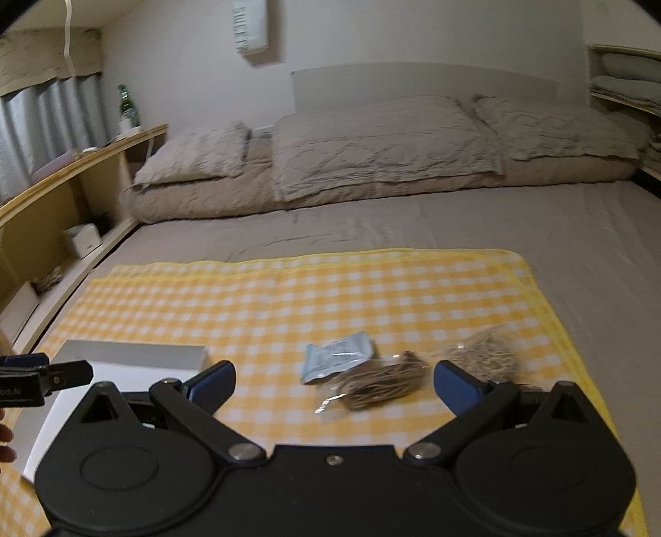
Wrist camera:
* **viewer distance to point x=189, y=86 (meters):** 0.940
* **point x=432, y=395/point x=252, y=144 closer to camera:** point x=432, y=395
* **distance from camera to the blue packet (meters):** 0.374
